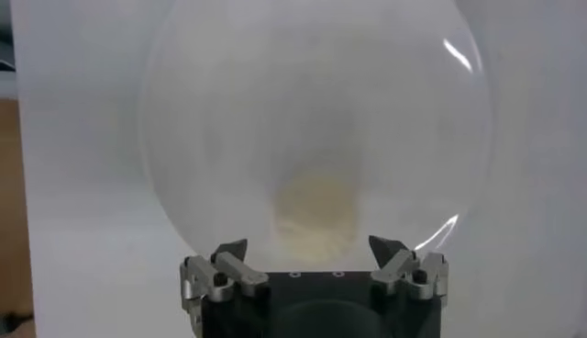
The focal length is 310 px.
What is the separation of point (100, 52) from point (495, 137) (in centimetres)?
39.0

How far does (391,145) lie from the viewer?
0.30 metres

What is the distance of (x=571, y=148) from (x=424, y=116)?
0.20 metres

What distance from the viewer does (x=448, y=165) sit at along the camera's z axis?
31.4 centimetres

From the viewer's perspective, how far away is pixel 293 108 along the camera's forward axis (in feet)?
0.92

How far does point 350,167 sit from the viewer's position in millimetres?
298

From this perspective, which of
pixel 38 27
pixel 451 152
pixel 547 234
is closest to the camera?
pixel 38 27

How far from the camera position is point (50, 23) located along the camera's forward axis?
242 millimetres

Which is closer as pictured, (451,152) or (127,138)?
(127,138)

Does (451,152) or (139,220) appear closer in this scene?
(139,220)

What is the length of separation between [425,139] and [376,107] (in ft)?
0.20

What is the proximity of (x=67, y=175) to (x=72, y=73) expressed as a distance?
86mm

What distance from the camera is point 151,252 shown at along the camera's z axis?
27.7 centimetres

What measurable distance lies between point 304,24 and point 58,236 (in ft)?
0.94

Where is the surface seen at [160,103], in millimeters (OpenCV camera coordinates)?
(-111, -57, 248)

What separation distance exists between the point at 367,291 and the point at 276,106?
0.18 meters

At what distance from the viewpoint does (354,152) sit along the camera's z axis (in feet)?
0.97

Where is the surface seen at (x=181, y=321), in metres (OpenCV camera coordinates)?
(-0.111, 0.142, 0.290)

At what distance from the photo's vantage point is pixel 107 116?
257mm

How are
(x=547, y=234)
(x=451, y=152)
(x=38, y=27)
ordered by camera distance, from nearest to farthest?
(x=38, y=27)
(x=451, y=152)
(x=547, y=234)

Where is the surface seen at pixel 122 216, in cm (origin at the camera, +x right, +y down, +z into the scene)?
(-15.5, 3.9, 26.9)

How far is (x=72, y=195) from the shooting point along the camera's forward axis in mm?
260

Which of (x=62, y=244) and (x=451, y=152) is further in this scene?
(x=451, y=152)
